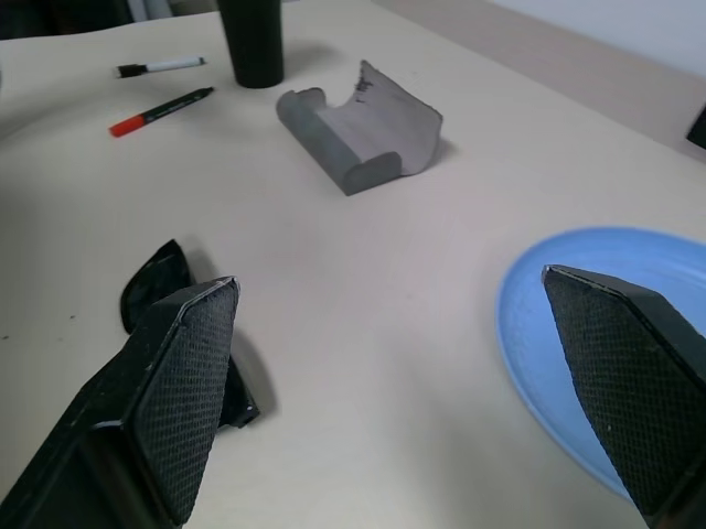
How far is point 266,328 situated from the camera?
10.38 inches

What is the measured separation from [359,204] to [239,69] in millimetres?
255

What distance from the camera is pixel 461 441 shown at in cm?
21.3

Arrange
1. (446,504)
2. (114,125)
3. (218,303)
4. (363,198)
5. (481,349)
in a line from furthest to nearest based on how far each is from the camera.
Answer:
(114,125) > (363,198) > (481,349) > (446,504) > (218,303)

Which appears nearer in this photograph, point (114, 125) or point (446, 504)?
point (446, 504)

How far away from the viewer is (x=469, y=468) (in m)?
0.204

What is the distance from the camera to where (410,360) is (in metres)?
0.245

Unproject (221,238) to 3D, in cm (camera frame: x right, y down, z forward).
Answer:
(-9.5, -1.9, 32.3)

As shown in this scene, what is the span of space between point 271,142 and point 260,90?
4.80 inches

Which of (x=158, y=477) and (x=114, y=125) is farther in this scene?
(x=114, y=125)

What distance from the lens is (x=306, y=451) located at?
0.211 meters

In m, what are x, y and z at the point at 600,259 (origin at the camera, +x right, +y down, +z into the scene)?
(0.168, -0.003, 0.287)

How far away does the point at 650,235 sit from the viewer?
0.949 feet

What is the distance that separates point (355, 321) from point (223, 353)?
0.588ft

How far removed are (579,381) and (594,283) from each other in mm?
20

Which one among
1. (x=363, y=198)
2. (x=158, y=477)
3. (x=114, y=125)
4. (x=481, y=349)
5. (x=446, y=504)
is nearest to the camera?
(x=158, y=477)

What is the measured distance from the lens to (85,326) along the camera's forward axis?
26.9 cm

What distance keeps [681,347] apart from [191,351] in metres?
0.077

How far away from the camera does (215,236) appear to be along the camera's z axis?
0.324 meters

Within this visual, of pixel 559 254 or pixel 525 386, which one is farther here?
pixel 559 254

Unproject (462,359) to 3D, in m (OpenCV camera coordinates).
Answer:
(0.064, 0.054, 0.245)

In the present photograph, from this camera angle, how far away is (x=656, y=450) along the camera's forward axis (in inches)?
2.59

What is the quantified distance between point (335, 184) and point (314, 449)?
0.726 feet
